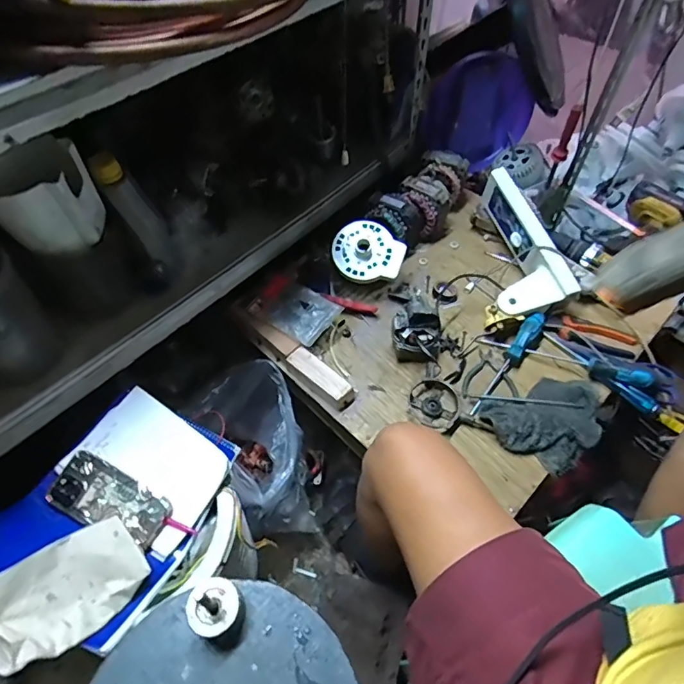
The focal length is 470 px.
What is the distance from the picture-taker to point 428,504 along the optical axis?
1.666 feet

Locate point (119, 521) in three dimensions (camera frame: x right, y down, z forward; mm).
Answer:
(-289, 232, 610)

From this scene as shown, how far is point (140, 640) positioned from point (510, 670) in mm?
319

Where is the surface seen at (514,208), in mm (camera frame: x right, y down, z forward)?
(330, -256, 902)

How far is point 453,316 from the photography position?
2.994 feet

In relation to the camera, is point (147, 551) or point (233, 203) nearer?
point (147, 551)

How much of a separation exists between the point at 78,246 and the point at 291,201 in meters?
0.393

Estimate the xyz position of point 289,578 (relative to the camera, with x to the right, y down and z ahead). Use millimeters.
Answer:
(-106, 474, 945)

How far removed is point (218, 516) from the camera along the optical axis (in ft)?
2.178

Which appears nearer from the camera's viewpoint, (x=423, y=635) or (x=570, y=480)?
(x=423, y=635)

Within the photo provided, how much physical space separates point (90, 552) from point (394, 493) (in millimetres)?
379

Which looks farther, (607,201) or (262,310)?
(607,201)

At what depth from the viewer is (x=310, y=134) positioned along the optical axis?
97.1 cm

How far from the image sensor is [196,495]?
667 mm

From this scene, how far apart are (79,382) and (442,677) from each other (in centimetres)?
64.2

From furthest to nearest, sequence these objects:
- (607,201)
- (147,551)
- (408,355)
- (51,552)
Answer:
1. (607,201)
2. (408,355)
3. (147,551)
4. (51,552)

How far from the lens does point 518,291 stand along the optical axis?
0.865m

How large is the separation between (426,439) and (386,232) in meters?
0.465

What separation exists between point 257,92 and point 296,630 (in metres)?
0.883

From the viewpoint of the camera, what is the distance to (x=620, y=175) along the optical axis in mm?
1119

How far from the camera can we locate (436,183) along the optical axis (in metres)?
0.972

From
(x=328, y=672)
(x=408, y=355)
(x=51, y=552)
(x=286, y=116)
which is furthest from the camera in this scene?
(x=286, y=116)

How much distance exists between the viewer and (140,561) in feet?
1.956
